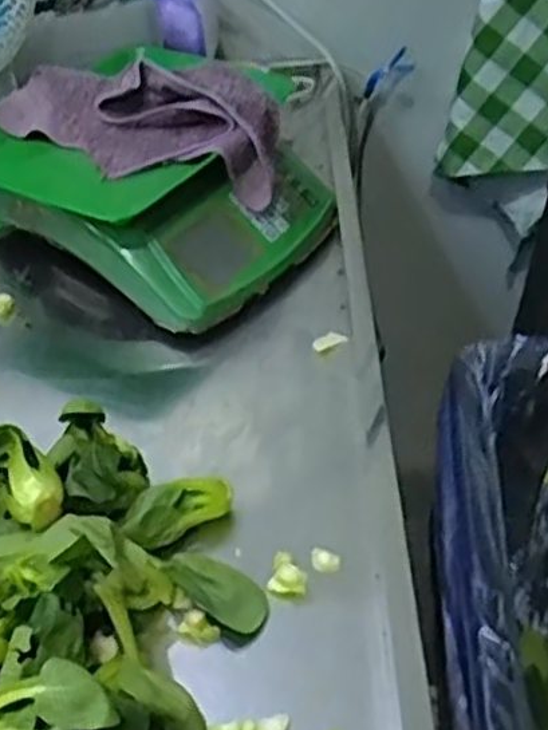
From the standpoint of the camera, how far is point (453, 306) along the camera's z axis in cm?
140.7

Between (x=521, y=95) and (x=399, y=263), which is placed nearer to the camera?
(x=521, y=95)

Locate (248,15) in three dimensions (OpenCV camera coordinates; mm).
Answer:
(-34, -461, 1197)

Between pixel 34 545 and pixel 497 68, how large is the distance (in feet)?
3.02

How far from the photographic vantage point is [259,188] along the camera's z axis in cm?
84.2

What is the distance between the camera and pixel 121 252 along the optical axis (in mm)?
785

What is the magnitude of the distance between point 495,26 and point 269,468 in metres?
0.78

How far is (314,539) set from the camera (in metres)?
0.63

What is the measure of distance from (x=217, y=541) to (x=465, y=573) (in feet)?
0.56

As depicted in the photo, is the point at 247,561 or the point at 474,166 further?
the point at 474,166

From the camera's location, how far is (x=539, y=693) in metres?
0.70

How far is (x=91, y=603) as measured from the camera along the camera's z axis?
55.5 centimetres

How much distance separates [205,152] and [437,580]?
42.9 cm

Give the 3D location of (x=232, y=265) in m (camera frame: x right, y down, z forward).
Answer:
(-0.038, -0.089, 0.816)

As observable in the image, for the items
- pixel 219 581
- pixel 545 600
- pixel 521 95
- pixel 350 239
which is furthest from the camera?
pixel 521 95

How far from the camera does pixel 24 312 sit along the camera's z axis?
0.82 m

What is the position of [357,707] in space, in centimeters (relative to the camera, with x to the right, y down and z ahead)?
(4.7, 19.7, 54.1)

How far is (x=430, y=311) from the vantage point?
1427 millimetres

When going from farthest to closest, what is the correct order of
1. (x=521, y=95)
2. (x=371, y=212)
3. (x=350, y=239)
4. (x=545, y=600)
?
(x=371, y=212) > (x=521, y=95) > (x=350, y=239) > (x=545, y=600)

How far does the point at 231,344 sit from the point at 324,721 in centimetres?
37.7

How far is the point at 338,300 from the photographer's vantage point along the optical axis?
0.84 meters

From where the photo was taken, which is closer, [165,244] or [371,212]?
[165,244]

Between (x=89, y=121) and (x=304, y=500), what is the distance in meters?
0.44
